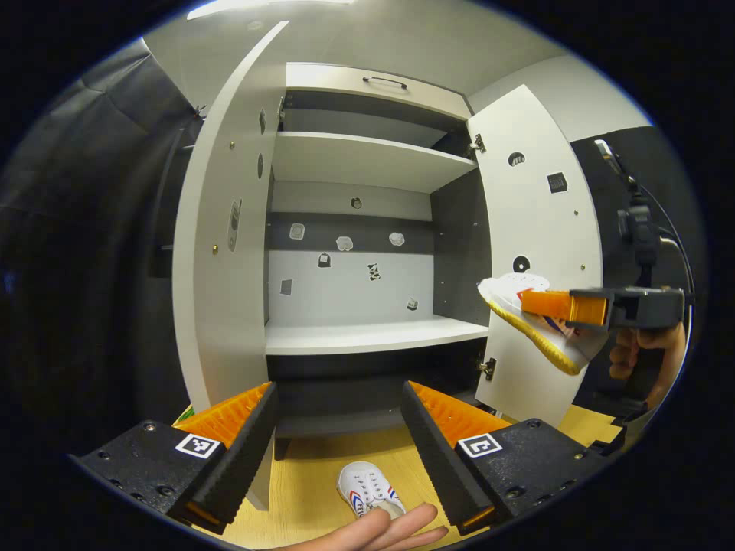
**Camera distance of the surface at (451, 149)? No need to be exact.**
59 cm

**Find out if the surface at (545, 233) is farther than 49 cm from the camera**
no

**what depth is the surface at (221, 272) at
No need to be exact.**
16 cm

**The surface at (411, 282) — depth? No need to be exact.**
71 cm

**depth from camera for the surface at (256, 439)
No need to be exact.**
8 cm

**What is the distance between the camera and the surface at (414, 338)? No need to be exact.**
42 cm

